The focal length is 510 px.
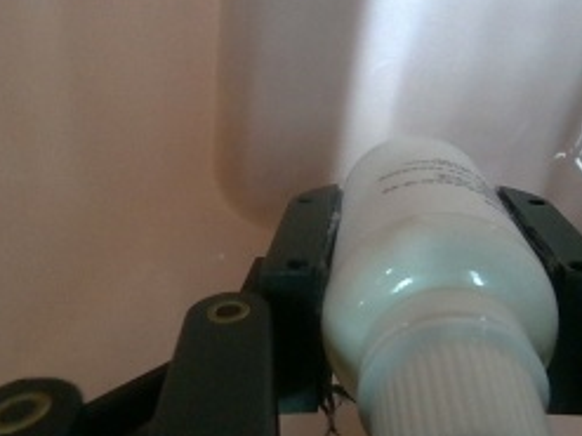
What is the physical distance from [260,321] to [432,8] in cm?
8.9

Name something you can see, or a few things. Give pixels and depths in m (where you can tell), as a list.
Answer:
- small white bottle (439, 279): 0.068 m
- box (43, 102)

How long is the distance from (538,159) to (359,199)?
7.0cm

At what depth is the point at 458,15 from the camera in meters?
0.118

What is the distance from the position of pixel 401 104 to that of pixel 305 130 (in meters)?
0.027

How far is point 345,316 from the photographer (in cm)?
7.2

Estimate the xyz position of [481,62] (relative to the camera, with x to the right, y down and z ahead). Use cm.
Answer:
(4.8, -3.9, 12.3)

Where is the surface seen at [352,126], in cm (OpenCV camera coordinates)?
(1.7, -2.5, 13.8)

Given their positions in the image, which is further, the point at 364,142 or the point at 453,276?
the point at 364,142

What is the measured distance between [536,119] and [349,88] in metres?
0.050

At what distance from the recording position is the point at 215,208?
0.158 metres

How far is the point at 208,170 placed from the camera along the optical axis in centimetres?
15.4

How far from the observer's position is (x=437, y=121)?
0.132m

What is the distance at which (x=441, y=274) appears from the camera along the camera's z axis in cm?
6.8

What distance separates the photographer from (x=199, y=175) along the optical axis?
0.154m

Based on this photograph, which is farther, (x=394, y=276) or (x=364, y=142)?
(x=364, y=142)

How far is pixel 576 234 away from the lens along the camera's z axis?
8.1cm
